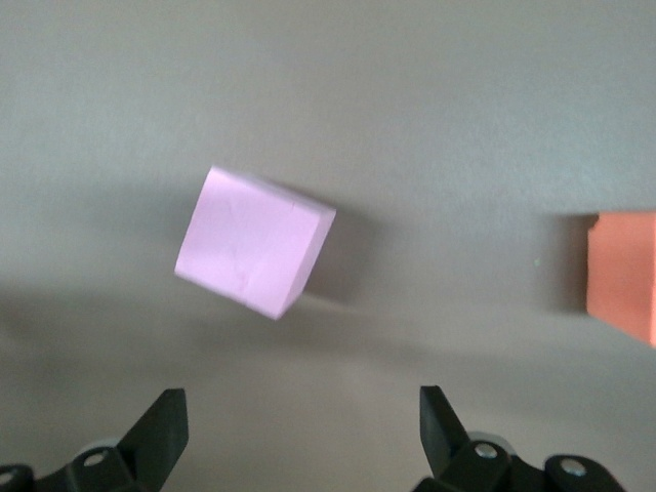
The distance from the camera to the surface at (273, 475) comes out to 28.3 centimeters.
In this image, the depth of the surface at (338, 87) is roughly 24.5 centimeters.
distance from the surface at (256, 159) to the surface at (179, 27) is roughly 9.8 centimeters
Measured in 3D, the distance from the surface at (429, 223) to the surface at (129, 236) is 20.4 centimeters.
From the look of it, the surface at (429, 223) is 24.8 centimeters from the camera.
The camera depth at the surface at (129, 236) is 27.5 centimeters.
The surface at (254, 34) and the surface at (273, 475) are 30.0 centimeters apart.
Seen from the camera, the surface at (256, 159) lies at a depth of 25.7 centimeters.
